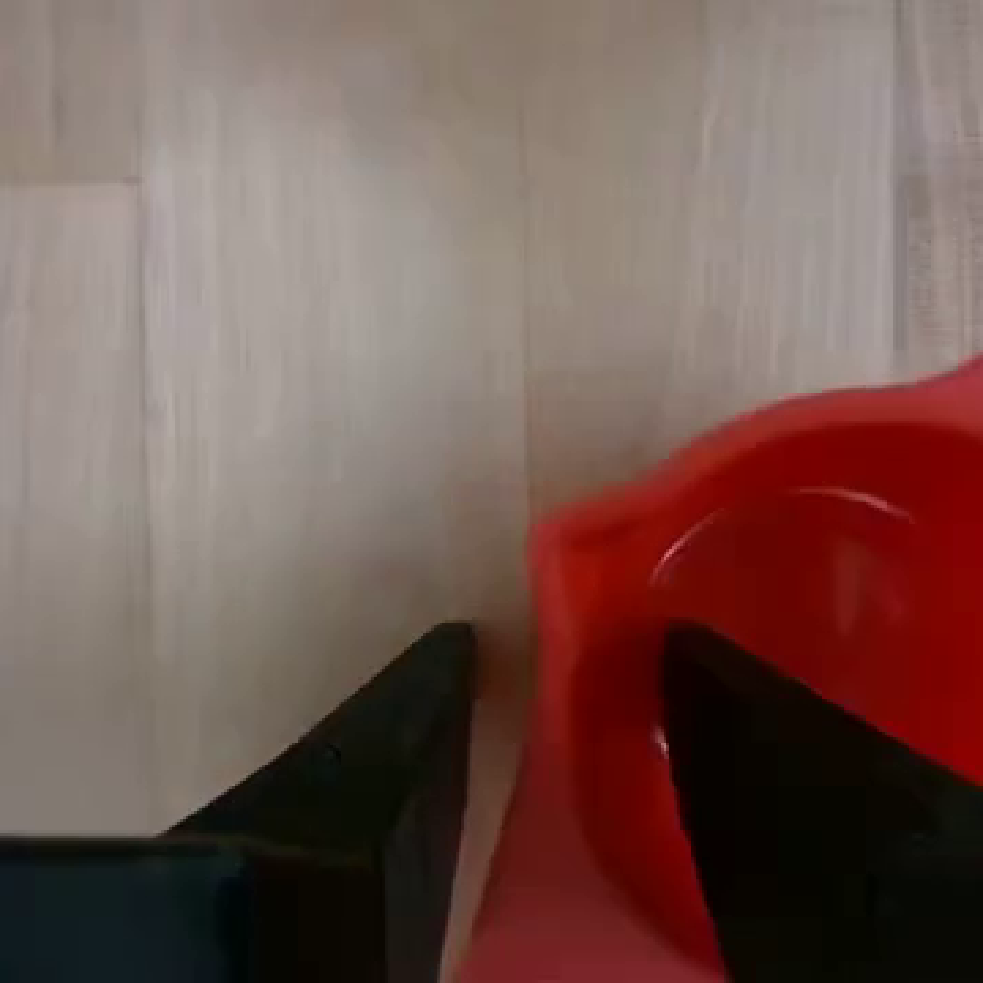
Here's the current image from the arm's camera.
### I want to touch the handle near x=539, y=888. How should I move, in my own frame?
A) left by 3 millimetres / up by 27 millimetres / back by 10 millimetres
B) left by 3 millimetres / down by 27 millimetres / back by 10 millimetres
B

### So if I just push forward from here, do I pass within 20 millimetres of the red measuring cup near x=913, y=602?
A) No
B) Yes
A

